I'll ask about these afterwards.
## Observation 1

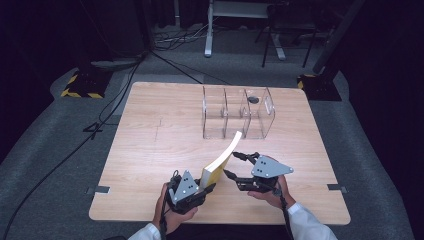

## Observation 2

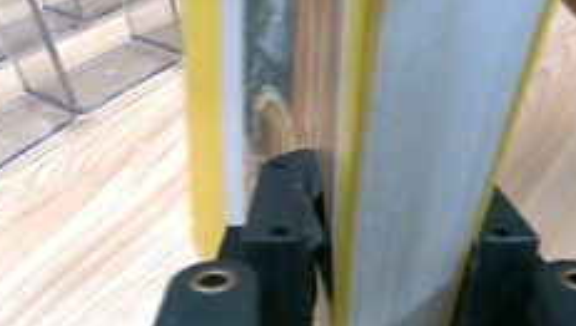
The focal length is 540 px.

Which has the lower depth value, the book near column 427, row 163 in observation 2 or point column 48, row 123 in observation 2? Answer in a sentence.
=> The book near column 427, row 163 in observation 2 is closest.
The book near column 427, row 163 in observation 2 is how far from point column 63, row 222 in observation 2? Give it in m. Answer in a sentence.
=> That's roughly 0.218 meters.
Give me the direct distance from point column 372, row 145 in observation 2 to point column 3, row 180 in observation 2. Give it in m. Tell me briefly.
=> Approximately 0.256 meters.
